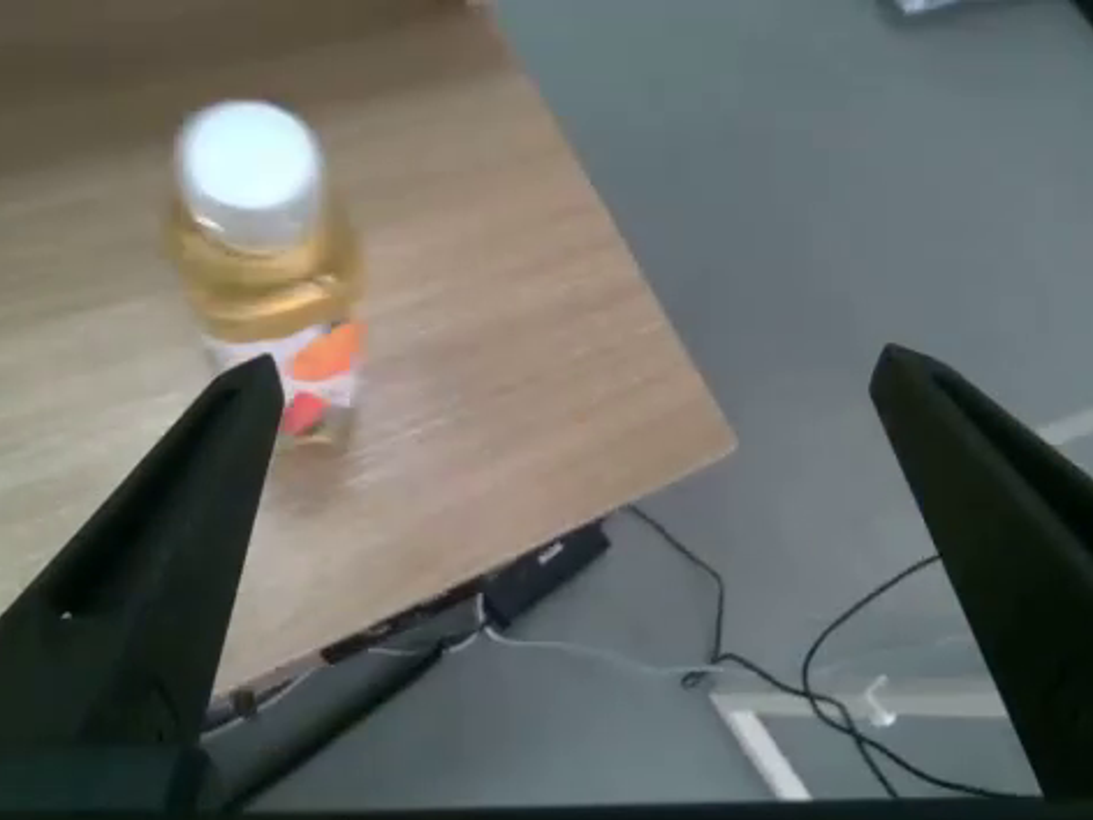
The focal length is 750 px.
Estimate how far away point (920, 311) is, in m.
1.378
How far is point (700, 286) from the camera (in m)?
1.257
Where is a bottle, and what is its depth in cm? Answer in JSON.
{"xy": [276, 316], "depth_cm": 24.3}
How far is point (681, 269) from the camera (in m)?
1.257
